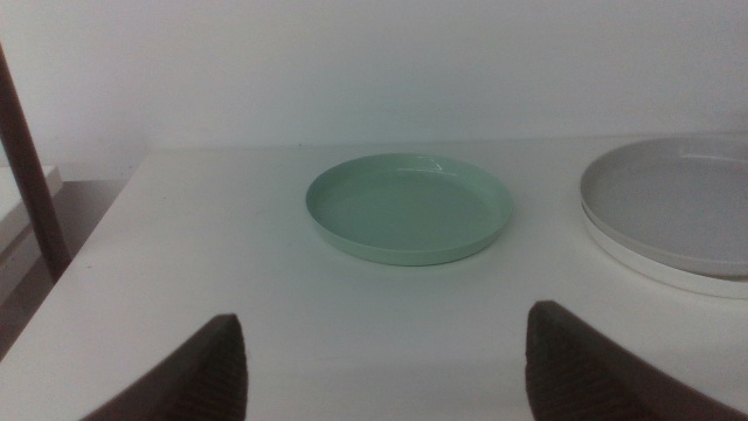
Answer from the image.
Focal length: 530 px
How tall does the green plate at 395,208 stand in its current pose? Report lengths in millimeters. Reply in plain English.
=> It stands 16 mm high.
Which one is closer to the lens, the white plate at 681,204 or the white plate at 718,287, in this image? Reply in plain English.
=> Closer: the white plate at 718,287
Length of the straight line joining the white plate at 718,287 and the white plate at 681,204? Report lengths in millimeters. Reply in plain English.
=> Looks like 148 mm.
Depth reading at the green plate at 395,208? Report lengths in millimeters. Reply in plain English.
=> Around 490 mm.
